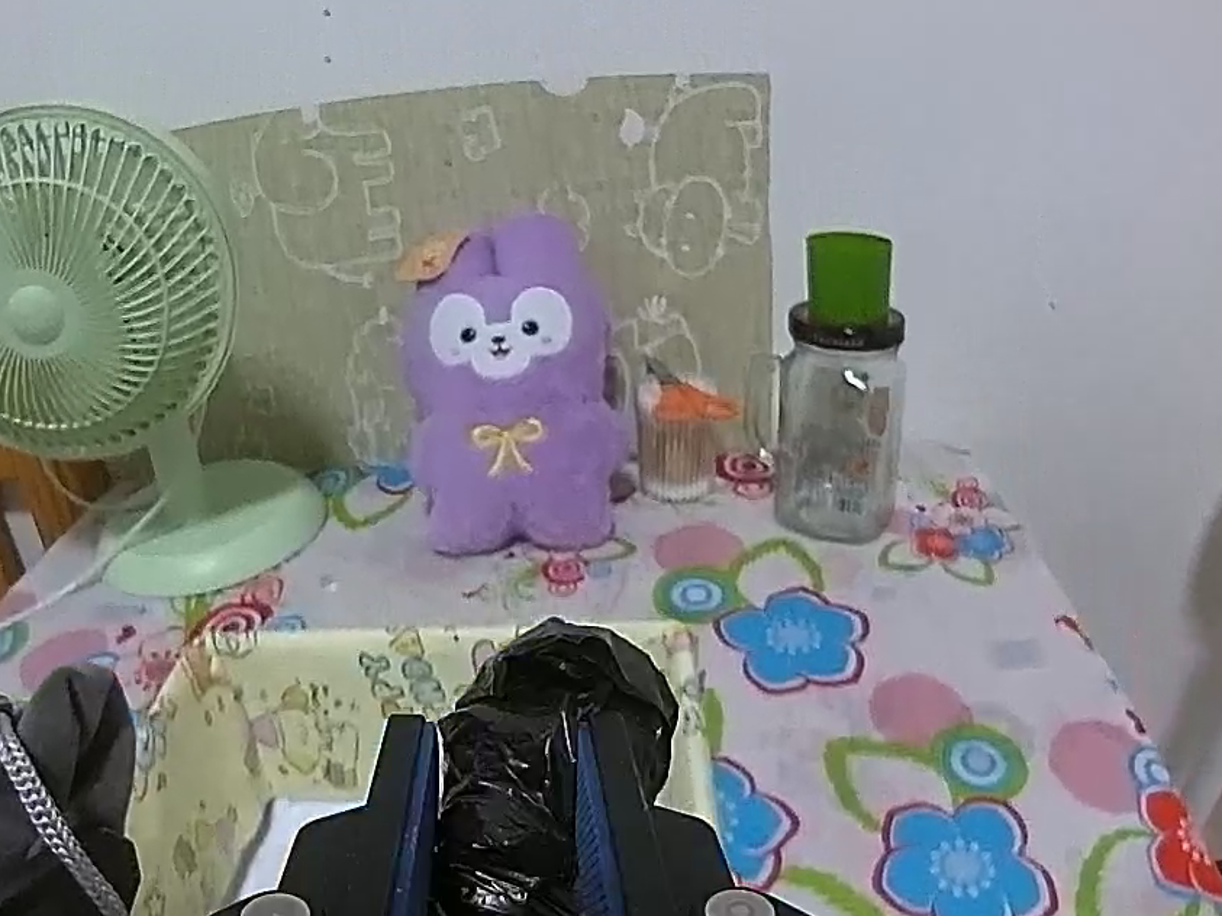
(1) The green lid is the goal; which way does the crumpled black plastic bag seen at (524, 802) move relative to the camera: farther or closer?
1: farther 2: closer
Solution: 1
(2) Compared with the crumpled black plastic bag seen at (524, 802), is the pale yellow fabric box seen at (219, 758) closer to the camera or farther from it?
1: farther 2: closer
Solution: 1
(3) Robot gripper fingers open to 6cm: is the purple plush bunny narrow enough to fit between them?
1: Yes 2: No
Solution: 2
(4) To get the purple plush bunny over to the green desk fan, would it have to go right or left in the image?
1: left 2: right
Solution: 1
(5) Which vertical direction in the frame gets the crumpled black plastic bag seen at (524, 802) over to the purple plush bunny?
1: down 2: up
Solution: 2
